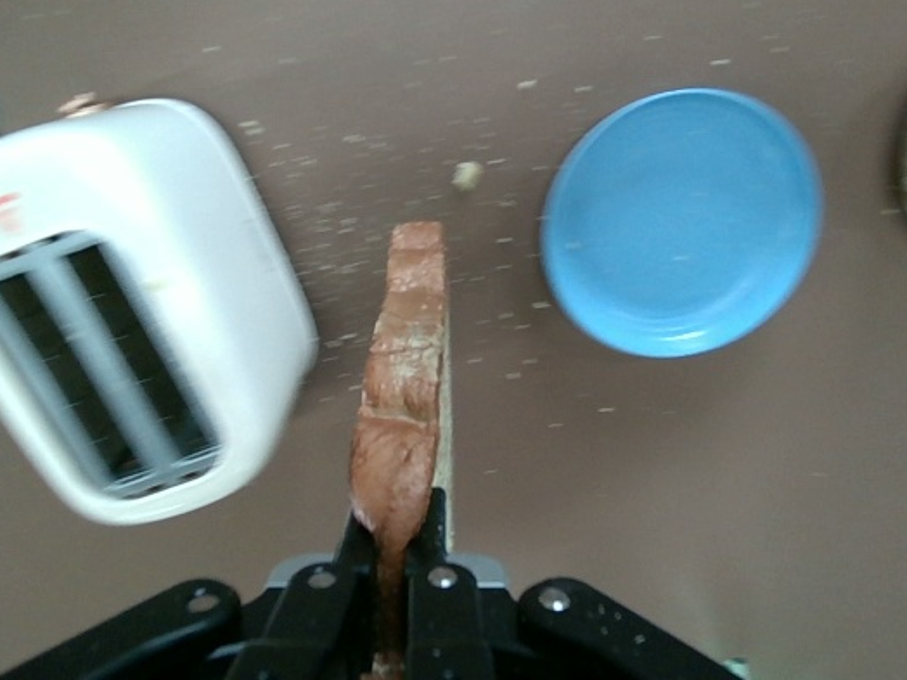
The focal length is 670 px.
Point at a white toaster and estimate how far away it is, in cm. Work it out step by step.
Location: (97, 263)
Edge pixels: (31, 128), (217, 499)
Apparent span = √((217 − 31)² + (499 − 128)²) = 415 px
Actual span ≈ 21.5 cm
Distance = focal length × actual span / apparent span = 670 × 21.5 / 415 = 34.7 cm
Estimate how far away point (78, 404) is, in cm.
35.5
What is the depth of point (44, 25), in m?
0.44
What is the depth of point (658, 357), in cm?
53.5
